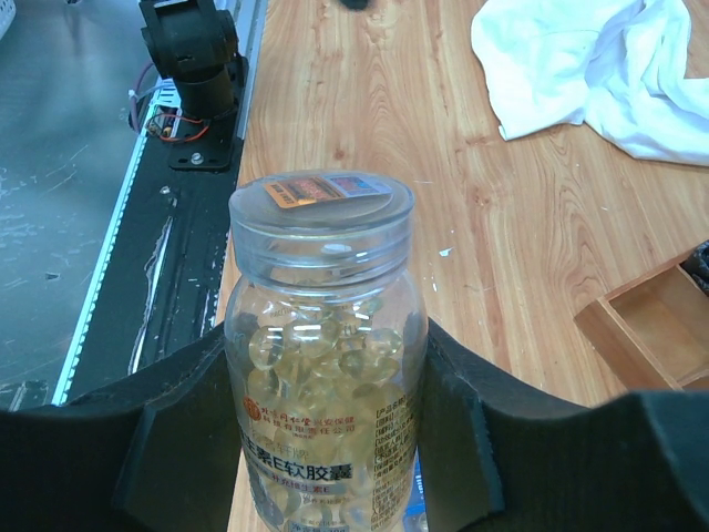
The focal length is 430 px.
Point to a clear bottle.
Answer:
(322, 367)

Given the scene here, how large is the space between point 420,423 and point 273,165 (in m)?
0.428

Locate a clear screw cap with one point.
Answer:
(322, 222)

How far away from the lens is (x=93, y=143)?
20.06 inches

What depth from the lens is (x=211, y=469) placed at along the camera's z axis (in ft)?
0.319

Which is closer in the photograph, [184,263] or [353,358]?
[353,358]

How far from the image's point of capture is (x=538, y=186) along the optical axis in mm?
487

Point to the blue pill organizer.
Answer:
(415, 504)

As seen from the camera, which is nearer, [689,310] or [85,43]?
[689,310]

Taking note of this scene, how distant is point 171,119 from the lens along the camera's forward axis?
1.752 ft

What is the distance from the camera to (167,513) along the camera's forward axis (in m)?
0.076

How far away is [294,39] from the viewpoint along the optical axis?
0.618m

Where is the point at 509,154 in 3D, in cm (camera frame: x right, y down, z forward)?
(18.8, -12.9, 51.0)

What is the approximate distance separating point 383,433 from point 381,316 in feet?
0.097

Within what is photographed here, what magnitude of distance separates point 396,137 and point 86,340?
0.394 metres

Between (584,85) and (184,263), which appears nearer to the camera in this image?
(184,263)

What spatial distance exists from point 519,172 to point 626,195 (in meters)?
0.120

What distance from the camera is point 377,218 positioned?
0.080m

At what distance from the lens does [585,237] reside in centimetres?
45.3

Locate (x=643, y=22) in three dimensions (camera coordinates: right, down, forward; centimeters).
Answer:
(35.8, -29.5, 52.4)
